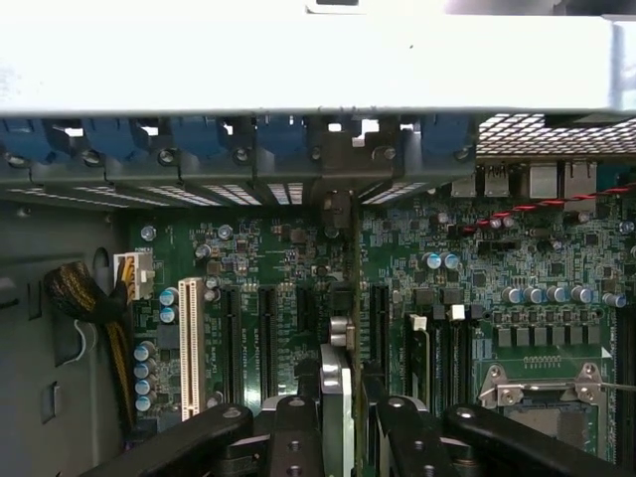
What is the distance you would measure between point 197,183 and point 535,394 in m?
0.221

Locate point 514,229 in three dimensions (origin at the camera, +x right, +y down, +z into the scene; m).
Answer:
(0.114, -0.008, 0.224)

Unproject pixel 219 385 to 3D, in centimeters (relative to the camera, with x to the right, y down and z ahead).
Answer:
(-5.5, 8.0, 22.0)

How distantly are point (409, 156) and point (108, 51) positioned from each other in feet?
0.253

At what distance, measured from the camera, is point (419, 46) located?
0.224 ft

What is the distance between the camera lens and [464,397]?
22.3 centimetres

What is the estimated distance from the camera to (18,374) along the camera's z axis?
0.142 metres

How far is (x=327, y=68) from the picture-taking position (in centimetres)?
6.8

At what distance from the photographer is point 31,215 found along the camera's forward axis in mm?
148

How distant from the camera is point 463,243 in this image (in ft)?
0.736

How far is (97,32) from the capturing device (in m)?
0.066

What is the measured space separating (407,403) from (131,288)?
0.474ft

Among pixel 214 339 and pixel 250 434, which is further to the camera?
pixel 214 339

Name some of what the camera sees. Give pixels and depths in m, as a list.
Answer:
- CPU socket (542,383): 0.226 m
- gpu (338,383): 0.156 m
- motherboard (269,248): 0.220 m

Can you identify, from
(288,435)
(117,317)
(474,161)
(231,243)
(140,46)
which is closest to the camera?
(140,46)

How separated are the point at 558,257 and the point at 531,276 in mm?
20

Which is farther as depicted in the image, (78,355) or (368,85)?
(78,355)

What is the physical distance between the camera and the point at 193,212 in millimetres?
218
